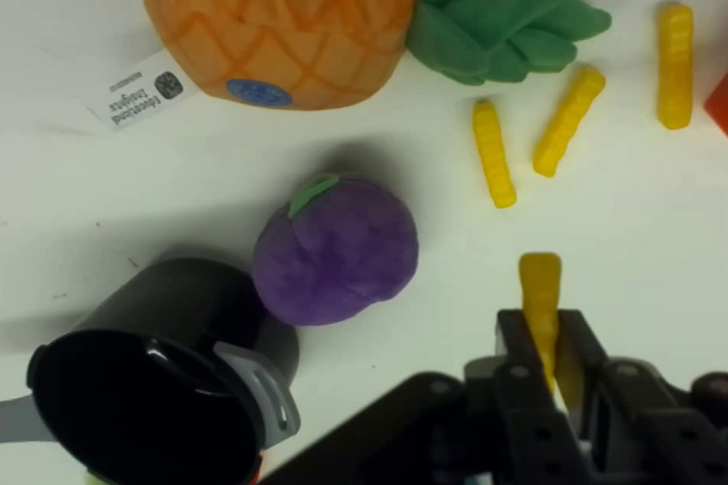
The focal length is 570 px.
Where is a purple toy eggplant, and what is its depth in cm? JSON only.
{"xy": [336, 250], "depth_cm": 25.5}
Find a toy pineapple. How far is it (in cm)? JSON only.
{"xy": [283, 45], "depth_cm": 19.2}
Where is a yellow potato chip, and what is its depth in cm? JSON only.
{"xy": [540, 273], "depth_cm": 17.3}
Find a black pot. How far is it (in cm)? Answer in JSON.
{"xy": [251, 315], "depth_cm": 30.0}
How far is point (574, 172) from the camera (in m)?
0.29
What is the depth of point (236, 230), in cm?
31.7
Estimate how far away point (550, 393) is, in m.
0.12
